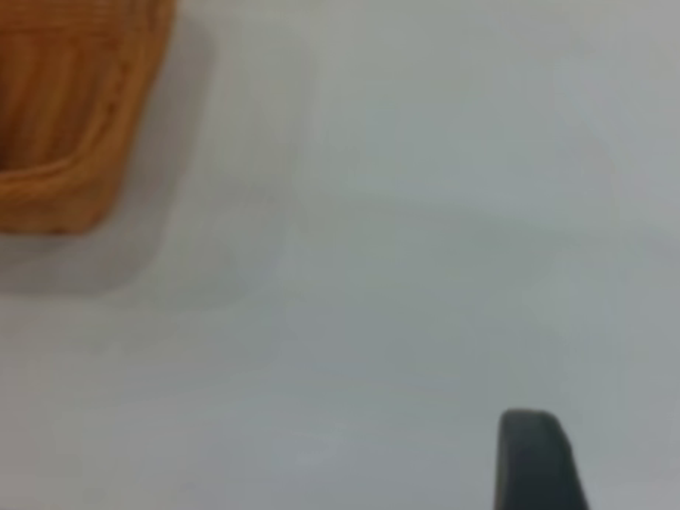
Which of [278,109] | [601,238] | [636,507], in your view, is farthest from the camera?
[278,109]

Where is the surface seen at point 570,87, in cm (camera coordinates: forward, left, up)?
(54.8, -14.1, 10.3)

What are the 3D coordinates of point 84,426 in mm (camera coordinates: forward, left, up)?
(433, 121, -82)

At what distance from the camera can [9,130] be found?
20.06 inches

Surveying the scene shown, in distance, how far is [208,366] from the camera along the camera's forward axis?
44.9 centimetres

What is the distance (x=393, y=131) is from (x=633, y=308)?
0.554ft

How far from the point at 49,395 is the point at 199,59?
0.225 m

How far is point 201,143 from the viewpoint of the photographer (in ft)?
1.703

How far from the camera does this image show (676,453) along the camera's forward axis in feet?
1.420

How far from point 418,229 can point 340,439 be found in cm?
12.8

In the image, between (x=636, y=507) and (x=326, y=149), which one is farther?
(x=326, y=149)

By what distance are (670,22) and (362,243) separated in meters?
0.263

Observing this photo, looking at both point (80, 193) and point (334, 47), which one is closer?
point (80, 193)

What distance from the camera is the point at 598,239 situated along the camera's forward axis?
493 millimetres

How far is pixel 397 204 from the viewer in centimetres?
50.2

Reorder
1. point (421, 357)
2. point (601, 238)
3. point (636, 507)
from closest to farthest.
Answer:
1. point (636, 507)
2. point (421, 357)
3. point (601, 238)

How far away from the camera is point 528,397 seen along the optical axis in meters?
0.445

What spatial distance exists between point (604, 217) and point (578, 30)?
0.142 meters

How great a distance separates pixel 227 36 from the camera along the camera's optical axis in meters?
0.562

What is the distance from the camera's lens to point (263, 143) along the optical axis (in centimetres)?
52.0

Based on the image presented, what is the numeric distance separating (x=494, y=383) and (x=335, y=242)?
0.375 ft

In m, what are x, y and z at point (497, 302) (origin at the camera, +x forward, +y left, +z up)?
(0.471, -0.083, -0.025)

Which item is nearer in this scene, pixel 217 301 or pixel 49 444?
pixel 49 444
